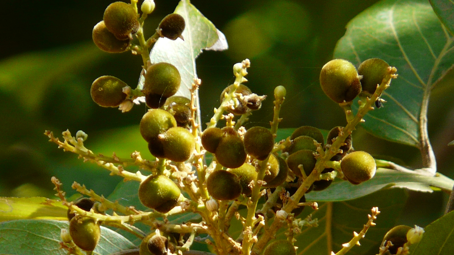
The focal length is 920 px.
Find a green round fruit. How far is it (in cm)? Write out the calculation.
Position in the image: (160, 84)
Edges: (149, 107), (170, 63)
Apparent size = √((170 - 149)² + (107 - 63)²) = 49 px
True size ≈ 1.7 cm
Distance = focal length · true size / apparent size = 920 · 1.7 / 49 = 31.9 cm
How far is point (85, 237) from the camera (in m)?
0.316
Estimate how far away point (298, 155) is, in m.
0.328
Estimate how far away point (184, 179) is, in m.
0.323
